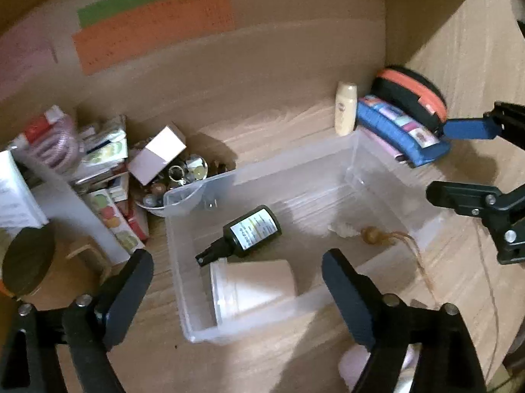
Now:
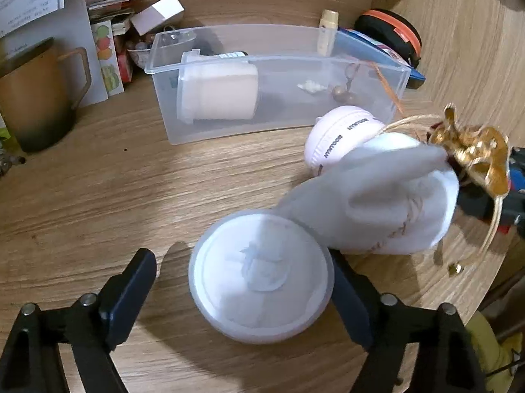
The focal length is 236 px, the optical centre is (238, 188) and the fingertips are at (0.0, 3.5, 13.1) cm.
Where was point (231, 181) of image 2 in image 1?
[278, 379]
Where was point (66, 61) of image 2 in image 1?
[78, 256]
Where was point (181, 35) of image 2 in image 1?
[192, 191]
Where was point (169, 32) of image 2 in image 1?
[178, 189]
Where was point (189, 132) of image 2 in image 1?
[232, 330]
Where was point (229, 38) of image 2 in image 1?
[246, 181]
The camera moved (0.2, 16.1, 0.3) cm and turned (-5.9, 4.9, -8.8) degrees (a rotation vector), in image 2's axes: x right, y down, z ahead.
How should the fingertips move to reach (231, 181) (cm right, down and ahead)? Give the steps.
Same point in image 1: (278, 379)
Lens distortion: too large to triangulate
Depth by eye ≈ 17.1 cm
Right of the camera = (x − centre x) × depth / focal length = (231 − 238) × 17.1 / 236 = -0.5 cm
Down from the camera = (y − centre y) × depth / focal length = (181 − 188) × 17.1 / 236 = -0.5 cm
Offset = (right, down, depth) − fingertips = (-0.5, -0.5, 17.1) − (0.0, 3.5, 13.1) = (-0.5, -4.0, 4.0) cm
Would closing now pinch that exact spot? no
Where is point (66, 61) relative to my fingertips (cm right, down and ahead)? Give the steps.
Same point in image 1: (78, 256)
Lens distortion: too large to triangulate
Depth by eye ≈ 18.1 cm
Right of the camera ≈ -19.2 cm
Down from the camera ≈ -14.2 cm
Offset = (right, down, depth) − fingertips = (-19.2, -14.2, 18.1) − (0.0, 3.5, 13.1) = (-19.2, -17.7, 5.0) cm
Would closing now pinch that exact spot? no
